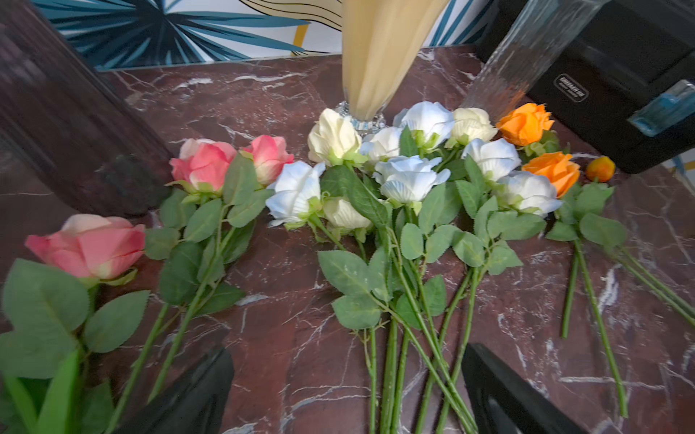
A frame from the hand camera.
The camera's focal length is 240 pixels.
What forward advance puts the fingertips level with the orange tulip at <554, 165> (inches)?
Around 11.3 inches forward.

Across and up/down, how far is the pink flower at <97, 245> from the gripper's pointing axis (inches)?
You'd move 8.6 inches left and 1.1 inches down.

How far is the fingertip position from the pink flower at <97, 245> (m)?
Around 0.248 meters, I'd say.

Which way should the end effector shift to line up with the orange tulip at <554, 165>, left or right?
I'm going with right.

